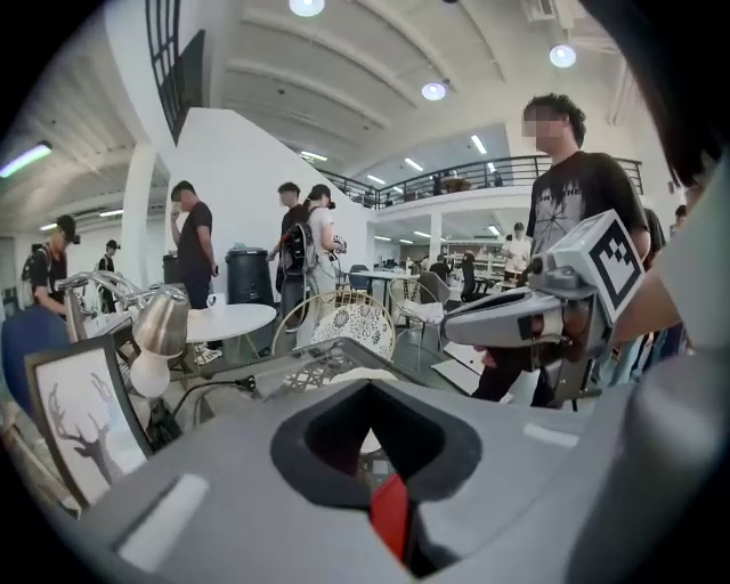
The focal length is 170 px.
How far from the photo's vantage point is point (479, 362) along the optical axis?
53.52 inches

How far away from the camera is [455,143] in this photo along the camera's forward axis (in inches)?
154.96

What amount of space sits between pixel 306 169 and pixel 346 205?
3.806ft

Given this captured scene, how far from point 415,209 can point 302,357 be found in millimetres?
5172

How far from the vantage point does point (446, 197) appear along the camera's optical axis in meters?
3.805

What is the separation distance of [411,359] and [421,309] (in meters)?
0.504

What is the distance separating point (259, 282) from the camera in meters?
2.140

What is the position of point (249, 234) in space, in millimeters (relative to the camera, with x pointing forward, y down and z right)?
(2374, -954, -1878)

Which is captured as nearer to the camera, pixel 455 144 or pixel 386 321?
pixel 386 321

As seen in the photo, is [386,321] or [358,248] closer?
[386,321]

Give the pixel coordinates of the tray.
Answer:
(390, 514)

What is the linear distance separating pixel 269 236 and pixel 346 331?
2628mm

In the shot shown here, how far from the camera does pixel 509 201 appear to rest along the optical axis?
110.99 inches

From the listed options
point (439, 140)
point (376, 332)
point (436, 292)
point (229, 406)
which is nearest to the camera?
point (229, 406)

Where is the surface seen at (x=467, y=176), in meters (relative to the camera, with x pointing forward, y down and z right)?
(3.773, -3.219, 2.752)

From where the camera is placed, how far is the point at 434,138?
3.826 m

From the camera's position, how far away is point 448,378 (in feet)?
4.134

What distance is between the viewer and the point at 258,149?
2153mm
